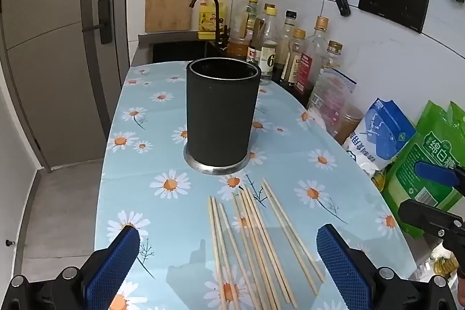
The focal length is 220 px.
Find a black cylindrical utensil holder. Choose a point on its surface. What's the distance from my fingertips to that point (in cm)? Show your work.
Where the fingertips would meet: pixel (230, 223), depth ≈ 13.1 cm
Black cylindrical utensil holder: pixel (222, 87), depth ≈ 26.3 cm
Forward = object depth − fingertip depth = 26.3 − 13.1 = 13.2 cm
Right of the fingertips ≈ -1.0 cm
Down from the fingertips ≈ -13.2 cm
Distance = √(forward² + right² + down²) = √(13.2² + (-1.0)² + (-13.2)²) = 18.7 cm
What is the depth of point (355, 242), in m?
0.282
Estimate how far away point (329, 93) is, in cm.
41.6
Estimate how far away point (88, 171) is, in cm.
144.4
